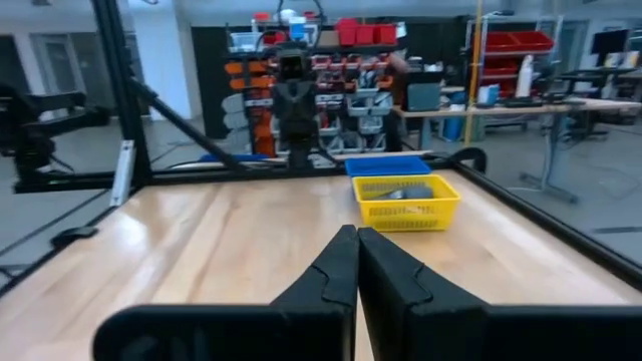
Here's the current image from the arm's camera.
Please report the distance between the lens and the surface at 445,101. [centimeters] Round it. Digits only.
202
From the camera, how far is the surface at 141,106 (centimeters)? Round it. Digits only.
69
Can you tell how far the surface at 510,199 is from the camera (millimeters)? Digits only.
550
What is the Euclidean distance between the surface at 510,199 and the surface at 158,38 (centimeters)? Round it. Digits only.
410
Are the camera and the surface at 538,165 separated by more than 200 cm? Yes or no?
yes
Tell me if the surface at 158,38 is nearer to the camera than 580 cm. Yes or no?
yes
